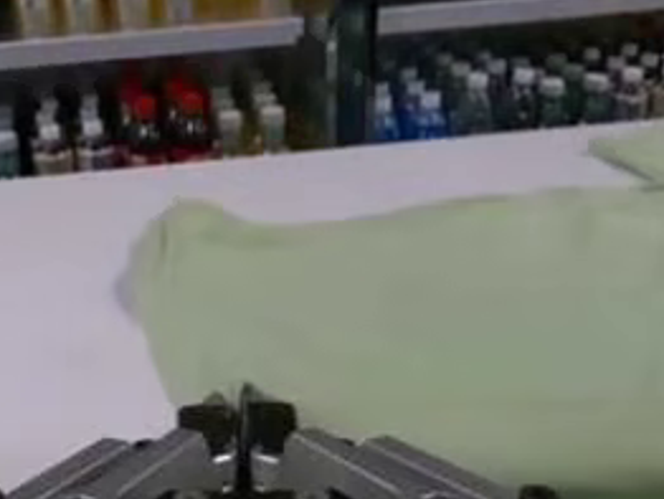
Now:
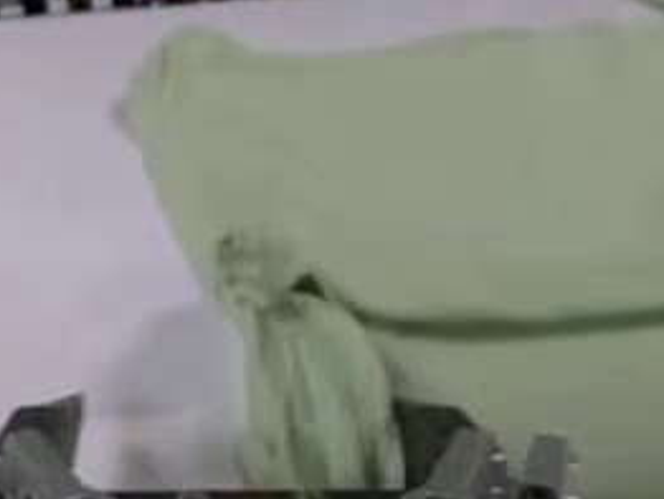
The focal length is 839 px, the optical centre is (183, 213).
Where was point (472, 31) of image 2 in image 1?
[449, 193]
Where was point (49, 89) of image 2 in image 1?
[51, 256]
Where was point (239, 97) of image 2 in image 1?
[232, 265]
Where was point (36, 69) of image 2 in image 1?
[38, 233]
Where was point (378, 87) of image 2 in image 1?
[363, 254]
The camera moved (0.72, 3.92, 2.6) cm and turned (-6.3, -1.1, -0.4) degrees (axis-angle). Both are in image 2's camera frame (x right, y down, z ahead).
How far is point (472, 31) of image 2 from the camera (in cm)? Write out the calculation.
Match in image 1: (449, 193)
Lens distortion: small
Corrected for the turn = (449, 193) rotated by (6.3, 1.1, 0.4) degrees = (470, 102)
Shift in y = 102 - 31 = 71 px
Pixels from centre = 102 - 213 = -111 px
Depth = (focal length × move down - pixels from centre × move ahead) / shift = (839 × 3.92 - (-111) × 2.6) / 71 = (3288.88 - (-288.6)) / 71 = 3577.48 / 71 = 50.4 cm
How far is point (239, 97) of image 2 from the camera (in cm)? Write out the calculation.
Match in image 1: (232, 265)
Lens distortion: small
Corrected for the turn = (232, 265) rotated by (6.3, 1.1, 0.4) degrees = (248, 173)
Shift in y = 173 - 97 = 76 px
Pixels from centre = 173 - 213 = -40 px
Depth = (focal length × move down - pixels from centre × move ahead) / shift = (839 × 3.92 - (-40) × 2.6) / 76 = (3288.88 - (-104)) / 76 = 3392.88 / 76 = 44.6 cm
